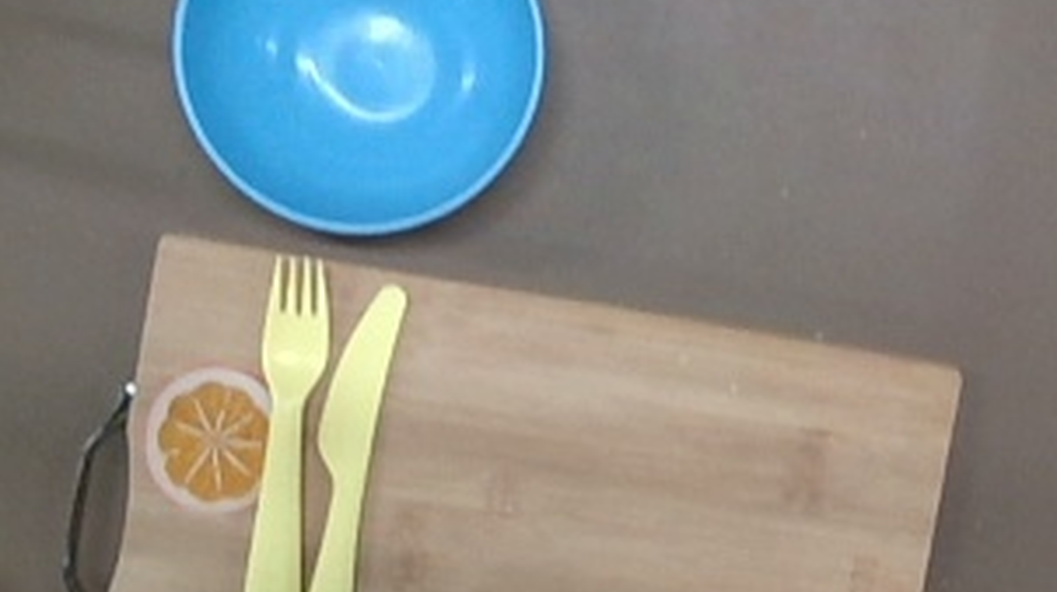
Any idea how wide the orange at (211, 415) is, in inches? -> About 1.8 in.
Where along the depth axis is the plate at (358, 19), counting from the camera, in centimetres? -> Approximately 53.0 cm.
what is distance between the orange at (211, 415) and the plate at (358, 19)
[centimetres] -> Approximately 16.6 cm.
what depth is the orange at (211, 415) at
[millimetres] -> The orange at (211, 415) sits about 533 mm away.
